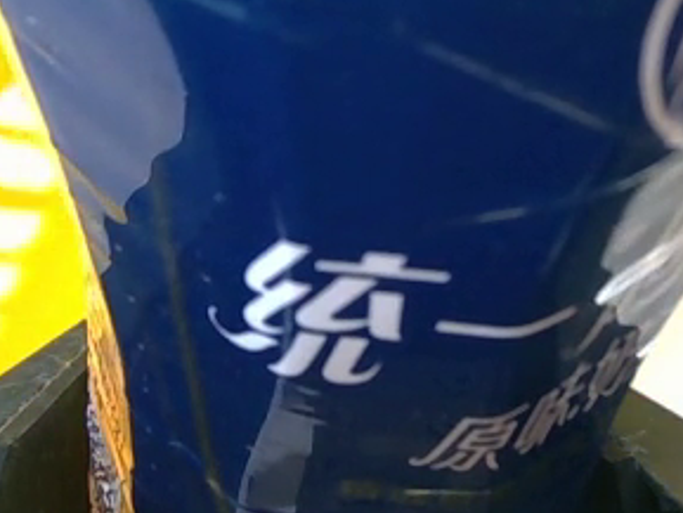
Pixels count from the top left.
Input: How far away from the viewer does the spot at pixel (355, 81) sit? In inches, please. Tell me briefly.
Output: Its depth is about 2.2 inches.
Input: Give the depth of the spot at pixel (53, 60) relative to the camera. In inches, please. Tell me briefly.
Output: Around 2.4 inches.
Input: How much distance separates the camera from the spot at pixel (317, 452)? In inches, please. Tell me briefly.
Output: Roughly 3.0 inches from the viewpoint.
Input: Work out how far the spot at pixel (462, 412) is from the spot at pixel (655, 294). In inches, please. Tell me briefly.
Output: My estimate is 0.7 inches.
Input: Work out how far the spot at pixel (462, 412) is from the camera's viewpoint. In inches, please. Tell me briefly.
Output: The camera is 2.9 inches from the spot at pixel (462, 412).
